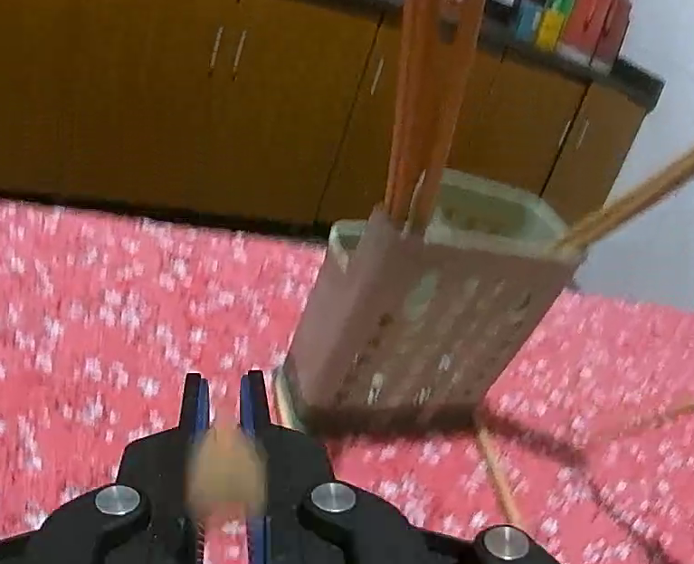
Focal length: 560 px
**Question:** dist point <266, 305> to the perforated beige utensil holder @ <426, 323>? Give it in meters. Format: JSON
**Answer:** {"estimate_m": 0.15}

**Question:** Depth estimate for the perforated beige utensil holder @ <426, 323>, please. Give it in meters. Format: JSON
**Answer:** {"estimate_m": 0.28}

**Question:** What is the direct line distance between point <603, 267> and point <252, 84>? Give it in meters. Format: JSON
**Answer:** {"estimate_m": 1.51}

